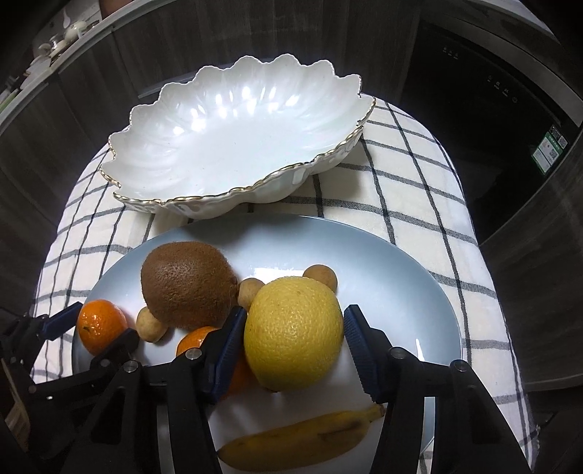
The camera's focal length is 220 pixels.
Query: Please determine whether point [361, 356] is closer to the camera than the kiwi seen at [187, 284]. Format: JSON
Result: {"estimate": true}
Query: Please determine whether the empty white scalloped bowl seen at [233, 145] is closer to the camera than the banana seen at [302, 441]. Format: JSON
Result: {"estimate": false}
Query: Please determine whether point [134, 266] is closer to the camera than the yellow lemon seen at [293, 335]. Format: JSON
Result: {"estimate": false}
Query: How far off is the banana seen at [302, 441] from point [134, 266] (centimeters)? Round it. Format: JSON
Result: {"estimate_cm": 18}
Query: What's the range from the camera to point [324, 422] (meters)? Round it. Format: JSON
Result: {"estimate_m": 0.10}
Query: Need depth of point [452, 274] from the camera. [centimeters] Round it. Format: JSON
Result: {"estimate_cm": 16}
